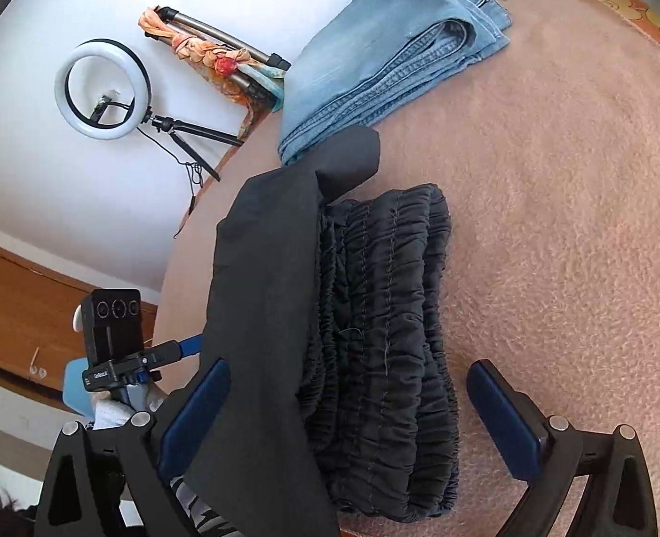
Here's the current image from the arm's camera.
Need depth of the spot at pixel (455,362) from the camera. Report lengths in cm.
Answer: 11.6 cm
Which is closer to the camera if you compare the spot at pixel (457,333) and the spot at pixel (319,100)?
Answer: the spot at pixel (457,333)
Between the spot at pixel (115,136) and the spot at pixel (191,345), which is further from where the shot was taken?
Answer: the spot at pixel (115,136)
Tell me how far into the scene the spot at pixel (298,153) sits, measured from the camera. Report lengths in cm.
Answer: 26.0 cm
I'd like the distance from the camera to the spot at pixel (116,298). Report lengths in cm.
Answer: 27.6 cm
